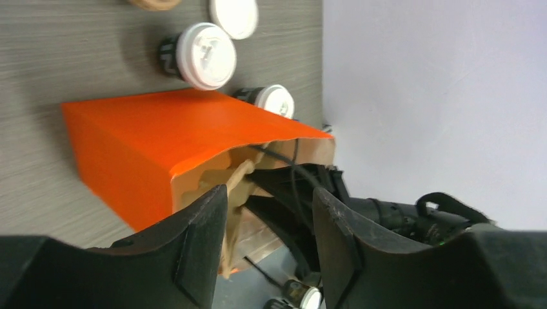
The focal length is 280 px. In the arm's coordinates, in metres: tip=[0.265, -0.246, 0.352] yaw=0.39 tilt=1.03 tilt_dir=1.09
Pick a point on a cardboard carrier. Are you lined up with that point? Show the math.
Cardboard carrier: pixel (160, 143)
Spot straight below the gripper: (65, 125)
Gap right in the picture ≈ 0.028 m
Gap up in the picture ≈ -0.003 m
Picture right, in the arm's axes = (cos(yaw), sin(yaw)) = (cos(0.39), sin(0.39)) = (0.925, 0.380)
Picture up, in the arm's axes = (-sin(yaw), cos(yaw)) = (-0.380, 0.925)
Move = gap right × picture right + gap up × picture up = 0.028 × (0.925, 0.380) + (-0.003) × (-0.380, 0.925) = (0.027, 0.008) m
Target = tip + move = (0.265, -0.246) + (0.027, 0.008) = (0.292, -0.238) m
Length of the move = √(0.027² + 0.008²) = 0.028 m
Lined up (within 0.02 m)? 0.028 ≥ 0.02, so no
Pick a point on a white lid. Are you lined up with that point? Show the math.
White lid: pixel (234, 13)
Spot straight below the gripper: (65, 125)
Gap right in the picture ≈ 0.282 m
Gap up in the picture ≈ 0.165 m
Picture right, in the arm's axes = (cos(yaw), sin(yaw)) = (cos(0.39), sin(0.39)) = (0.925, 0.380)
Picture up, in the arm's axes = (-sin(yaw), cos(yaw)) = (-0.380, 0.925)
Move = gap right × picture right + gap up × picture up = 0.282 × (0.925, 0.380) + 0.165 × (-0.380, 0.925) = (0.198, 0.260) m
Target = tip + move = (0.265, -0.246) + (0.198, 0.260) = (0.463, 0.014) m
Length of the move = √(0.198² + 0.260²) = 0.327 m
Lined up (within 0.02 m)? 0.327 ≥ 0.02, so no
